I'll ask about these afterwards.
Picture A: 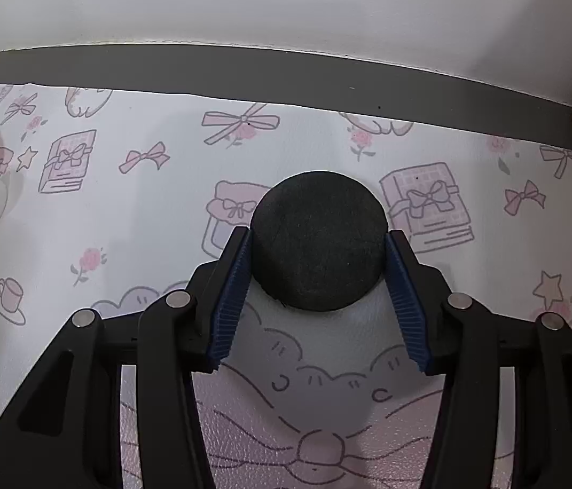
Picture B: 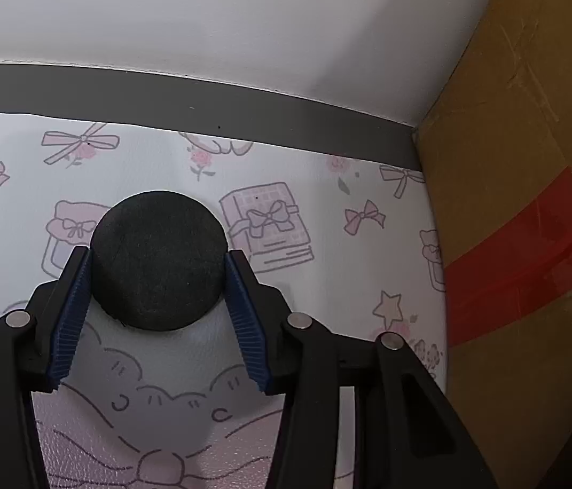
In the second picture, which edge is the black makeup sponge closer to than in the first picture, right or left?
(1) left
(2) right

1

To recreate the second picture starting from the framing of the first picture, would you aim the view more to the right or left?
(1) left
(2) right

2

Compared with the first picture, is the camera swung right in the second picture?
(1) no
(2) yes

2

